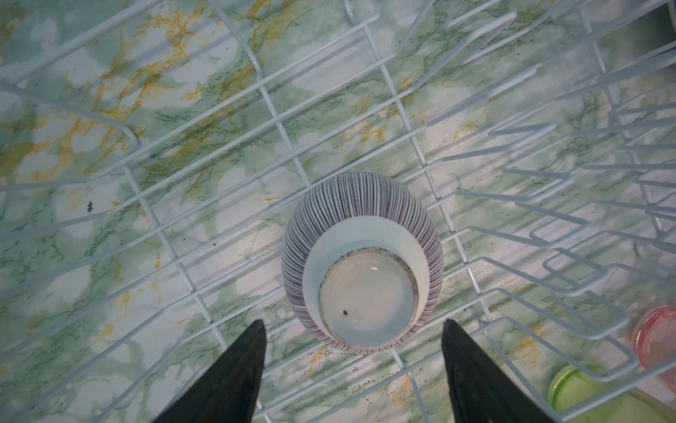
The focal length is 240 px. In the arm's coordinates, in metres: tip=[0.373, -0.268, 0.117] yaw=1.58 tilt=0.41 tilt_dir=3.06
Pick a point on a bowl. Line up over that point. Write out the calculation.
Bowl: pixel (362, 263)
Going straight down, the gripper lands at: (348, 305)
Offset right in the picture: about 0.006 m
Offset up in the picture: about 0.020 m
Picture right, in the arm's axes = (cos(yaw), sin(yaw)) = (cos(1.58), sin(1.58)) = (-0.009, 1.000)
Picture up, in the arm's axes = (-sin(yaw), cos(yaw)) = (-1.000, -0.009)
Move = offset right * picture right + offset up * picture up = 0.006 * (-0.009, 1.000) + 0.020 * (-1.000, -0.009) = (-0.020, 0.006) m
Goal = tip + move = (0.373, -0.268) + (-0.020, 0.006) = (0.353, -0.262) m
Length of the move = sqrt((-0.020)^2 + 0.006^2) = 0.021 m
Lined up already (within 0.02 m)? 0.021 >= 0.02, so no
